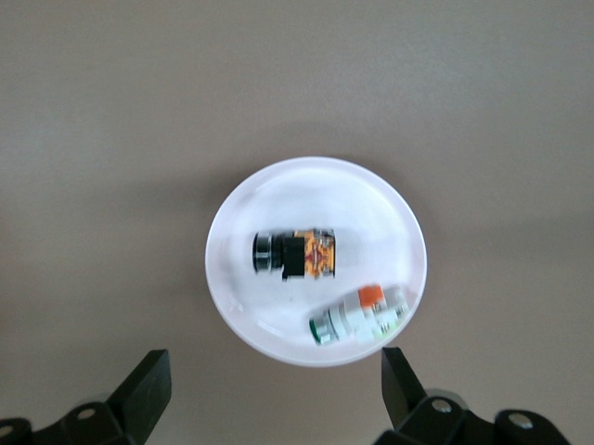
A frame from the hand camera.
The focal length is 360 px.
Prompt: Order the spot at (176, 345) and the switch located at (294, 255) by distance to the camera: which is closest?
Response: The switch located at (294, 255)

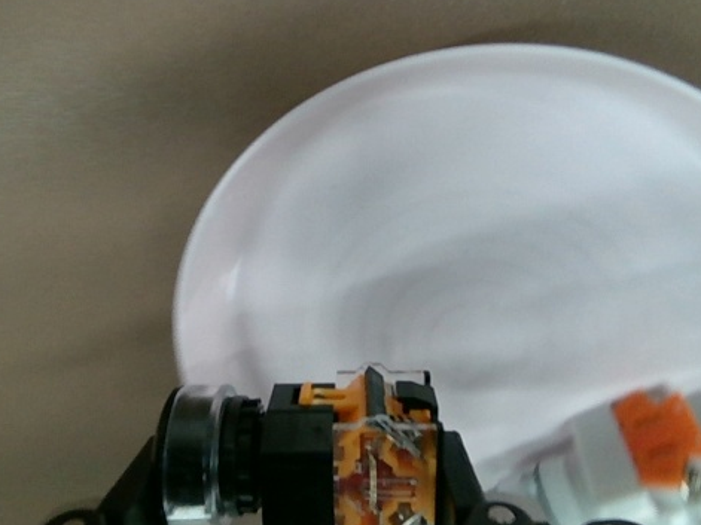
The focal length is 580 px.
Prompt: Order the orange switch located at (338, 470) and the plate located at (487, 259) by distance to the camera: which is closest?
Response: The orange switch

